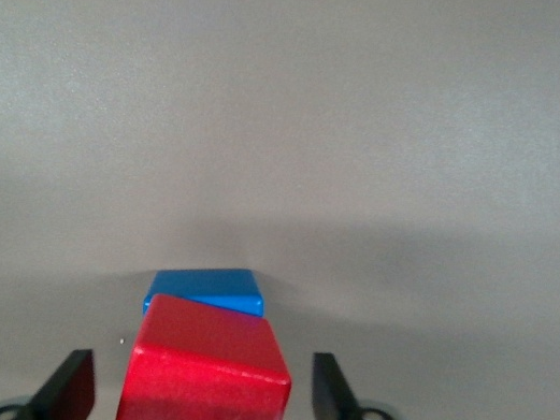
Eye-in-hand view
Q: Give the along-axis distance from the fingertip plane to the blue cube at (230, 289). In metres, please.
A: 0.022
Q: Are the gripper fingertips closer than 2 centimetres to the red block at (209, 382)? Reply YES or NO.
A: NO
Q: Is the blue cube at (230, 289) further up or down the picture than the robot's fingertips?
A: up
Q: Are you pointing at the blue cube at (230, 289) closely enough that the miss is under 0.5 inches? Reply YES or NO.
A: NO
